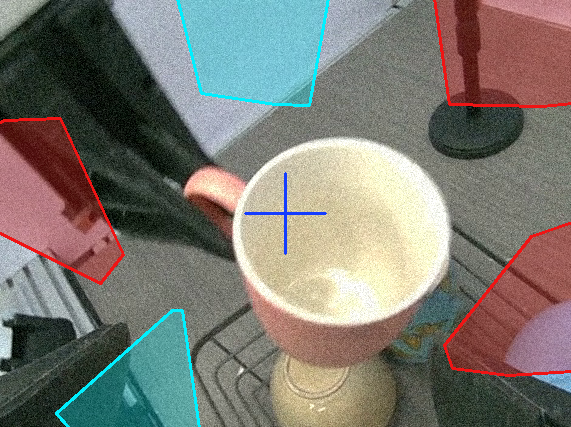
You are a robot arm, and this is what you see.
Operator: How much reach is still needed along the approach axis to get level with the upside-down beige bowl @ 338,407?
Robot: around 11.0 centimetres
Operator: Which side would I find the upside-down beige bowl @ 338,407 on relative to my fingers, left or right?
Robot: right
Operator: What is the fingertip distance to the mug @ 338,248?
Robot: around 10.7 centimetres
